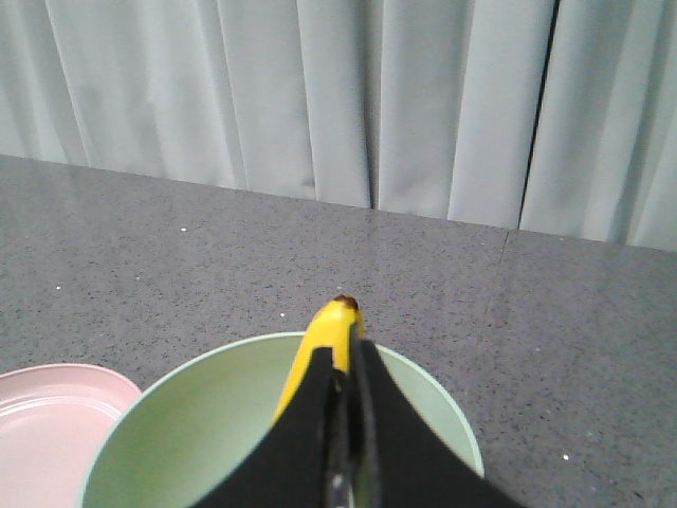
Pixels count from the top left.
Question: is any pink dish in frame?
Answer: Yes, part of a pink dish shows at the lower left.

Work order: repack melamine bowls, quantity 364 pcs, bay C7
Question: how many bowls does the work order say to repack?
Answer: The work order says to repack 364 pcs.

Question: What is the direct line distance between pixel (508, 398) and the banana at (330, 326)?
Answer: 13.0 in

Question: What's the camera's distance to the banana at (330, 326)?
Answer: 5.5 in

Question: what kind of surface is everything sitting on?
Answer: Dark grey speckled surface

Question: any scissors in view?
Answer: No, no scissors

